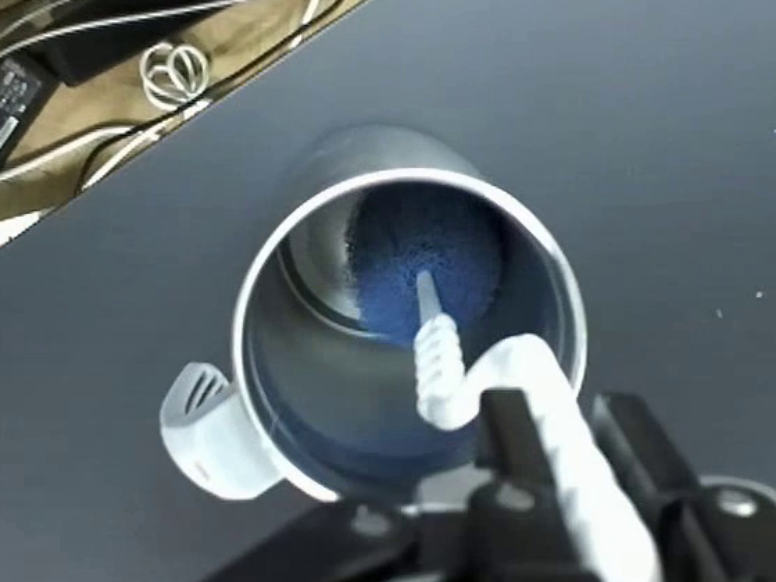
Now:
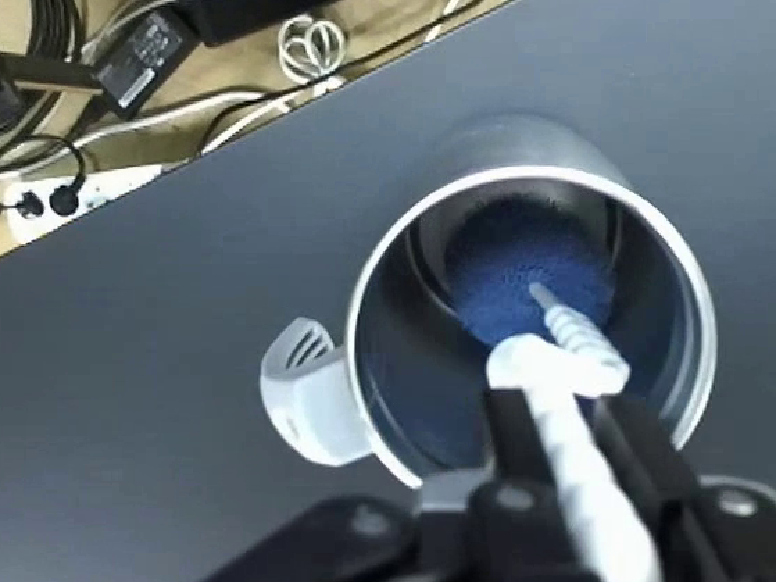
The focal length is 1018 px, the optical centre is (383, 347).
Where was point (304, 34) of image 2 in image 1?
[166, 61]
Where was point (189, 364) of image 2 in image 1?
[125, 388]
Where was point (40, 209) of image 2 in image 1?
out of view
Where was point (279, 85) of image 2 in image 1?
[148, 115]
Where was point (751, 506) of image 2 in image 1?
on the gripper
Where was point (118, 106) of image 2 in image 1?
out of view
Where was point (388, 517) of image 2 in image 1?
on the gripper
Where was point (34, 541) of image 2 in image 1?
out of view
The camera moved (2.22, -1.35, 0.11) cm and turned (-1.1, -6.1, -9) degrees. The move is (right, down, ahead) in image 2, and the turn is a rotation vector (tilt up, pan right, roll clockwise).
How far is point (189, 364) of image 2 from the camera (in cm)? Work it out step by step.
Same point in image 1: (125, 388)
Lens distortion: small
With the camera's turn undone = (125, 388) rotated by (1.1, 6.1, 9) degrees = (236, 336)
Shift in x = 236 - 189 = 47 px
Pixels from centre = 236 - 383 = -147 px
Depth = (focal length * move right - pixels from centre * move ahead) / shift = (1018 * 2.22 - (-147) * 0.11) / 47 = (2259.96 - (-16.17)) / 47 = 2276.13 / 47 = 48.4 cm
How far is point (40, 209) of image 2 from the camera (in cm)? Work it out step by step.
Same point in image 1: out of view, so can't triangulate
Estimated depth ≈ 123.2 cm
